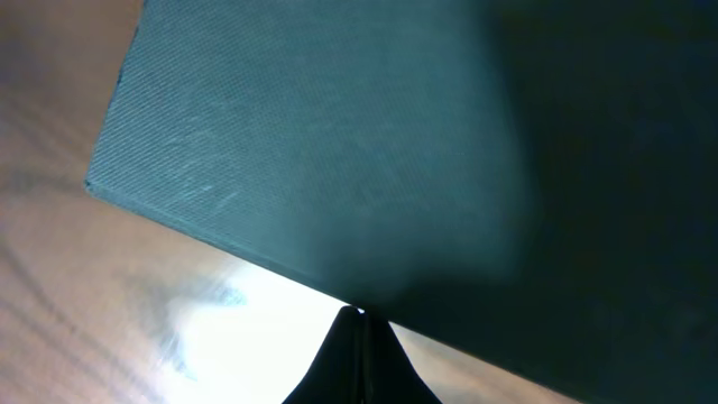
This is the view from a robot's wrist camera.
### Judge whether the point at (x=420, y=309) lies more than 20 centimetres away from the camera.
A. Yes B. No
B

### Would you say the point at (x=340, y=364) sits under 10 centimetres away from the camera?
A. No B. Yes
B

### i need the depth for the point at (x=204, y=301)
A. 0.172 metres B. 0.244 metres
A

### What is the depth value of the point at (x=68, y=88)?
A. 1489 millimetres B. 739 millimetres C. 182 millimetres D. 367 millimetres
C

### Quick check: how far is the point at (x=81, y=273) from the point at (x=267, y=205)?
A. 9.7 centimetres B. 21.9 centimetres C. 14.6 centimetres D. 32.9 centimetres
C

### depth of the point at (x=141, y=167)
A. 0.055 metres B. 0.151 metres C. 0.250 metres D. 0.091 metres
D

